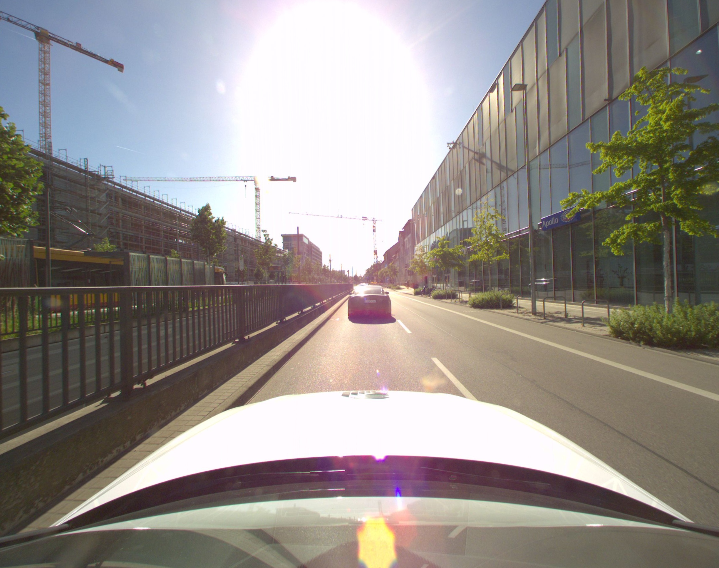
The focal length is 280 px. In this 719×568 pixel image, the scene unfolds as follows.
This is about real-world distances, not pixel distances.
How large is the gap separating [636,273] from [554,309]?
11.0ft

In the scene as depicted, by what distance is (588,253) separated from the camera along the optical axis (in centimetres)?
1728

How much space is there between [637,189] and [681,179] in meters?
1.71

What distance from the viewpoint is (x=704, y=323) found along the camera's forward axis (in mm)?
6422

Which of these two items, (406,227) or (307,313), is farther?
(406,227)

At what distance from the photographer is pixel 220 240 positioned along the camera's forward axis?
17.6 m

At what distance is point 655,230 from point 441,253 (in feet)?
62.2

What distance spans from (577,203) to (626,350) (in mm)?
4543

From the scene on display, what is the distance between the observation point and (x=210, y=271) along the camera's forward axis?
1734cm

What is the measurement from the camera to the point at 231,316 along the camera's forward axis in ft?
15.5

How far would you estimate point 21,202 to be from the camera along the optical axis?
755 cm

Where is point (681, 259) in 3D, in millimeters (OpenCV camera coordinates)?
(11349, -870, 9998)

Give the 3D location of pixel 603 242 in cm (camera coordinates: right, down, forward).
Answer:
(745, -125, 865)

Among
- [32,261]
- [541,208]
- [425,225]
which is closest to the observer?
[32,261]

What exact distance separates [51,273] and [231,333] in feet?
32.1

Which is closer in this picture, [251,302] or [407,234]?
[251,302]

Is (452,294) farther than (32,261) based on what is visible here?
Yes

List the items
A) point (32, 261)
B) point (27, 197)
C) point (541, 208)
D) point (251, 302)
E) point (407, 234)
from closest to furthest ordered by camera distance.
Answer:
point (251, 302) < point (27, 197) < point (32, 261) < point (541, 208) < point (407, 234)

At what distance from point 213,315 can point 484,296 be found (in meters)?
15.3

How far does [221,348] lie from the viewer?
4608mm

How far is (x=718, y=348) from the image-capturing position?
19.6 feet

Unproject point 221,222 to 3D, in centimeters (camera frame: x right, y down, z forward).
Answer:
(-840, -368, 1738)

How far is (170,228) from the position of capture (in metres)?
67.7
